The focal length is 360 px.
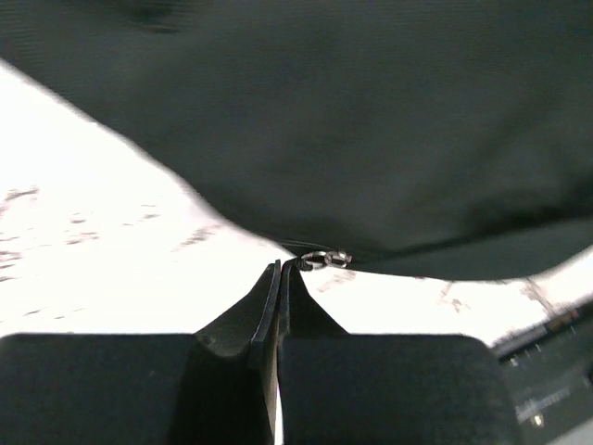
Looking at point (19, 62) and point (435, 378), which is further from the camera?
point (19, 62)

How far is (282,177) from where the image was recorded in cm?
20.2

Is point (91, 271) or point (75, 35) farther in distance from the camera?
point (91, 271)

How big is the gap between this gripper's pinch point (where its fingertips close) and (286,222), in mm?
71

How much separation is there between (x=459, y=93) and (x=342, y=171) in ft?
0.254

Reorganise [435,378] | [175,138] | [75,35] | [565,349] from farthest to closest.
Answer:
1. [565,349]
2. [175,138]
3. [75,35]
4. [435,378]

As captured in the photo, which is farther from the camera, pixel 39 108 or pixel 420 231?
pixel 420 231

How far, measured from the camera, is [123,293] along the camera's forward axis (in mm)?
200

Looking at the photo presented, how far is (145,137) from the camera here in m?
0.178

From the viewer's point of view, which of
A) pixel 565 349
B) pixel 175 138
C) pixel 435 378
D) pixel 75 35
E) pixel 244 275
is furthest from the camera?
pixel 565 349

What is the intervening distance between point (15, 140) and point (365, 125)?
17.0 cm

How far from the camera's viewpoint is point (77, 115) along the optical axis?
16.9 cm

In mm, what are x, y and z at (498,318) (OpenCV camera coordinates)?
(156, 72, 284)

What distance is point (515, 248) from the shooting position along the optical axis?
0.850 ft

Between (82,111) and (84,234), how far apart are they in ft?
0.199

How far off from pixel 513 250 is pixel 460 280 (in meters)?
0.045

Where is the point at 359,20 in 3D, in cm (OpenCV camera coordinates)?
(2.7, -9.3, 16.3)

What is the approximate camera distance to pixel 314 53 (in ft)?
0.545

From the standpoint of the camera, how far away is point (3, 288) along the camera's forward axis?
0.600ft

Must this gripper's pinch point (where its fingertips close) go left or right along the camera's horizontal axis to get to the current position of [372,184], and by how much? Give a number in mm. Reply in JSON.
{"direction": "right", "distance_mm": 50}

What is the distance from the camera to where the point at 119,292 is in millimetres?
199

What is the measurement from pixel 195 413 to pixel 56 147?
0.178 m

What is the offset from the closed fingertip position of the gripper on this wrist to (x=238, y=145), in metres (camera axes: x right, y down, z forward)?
(-0.025, -0.061, 0.039)

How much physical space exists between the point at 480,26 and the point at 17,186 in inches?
9.49

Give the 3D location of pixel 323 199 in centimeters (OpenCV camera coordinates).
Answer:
(1.4, -1.6, 21.2)

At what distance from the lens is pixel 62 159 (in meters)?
0.173

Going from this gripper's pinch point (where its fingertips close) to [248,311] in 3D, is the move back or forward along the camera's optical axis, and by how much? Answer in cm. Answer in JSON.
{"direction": "back", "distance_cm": 5.6}
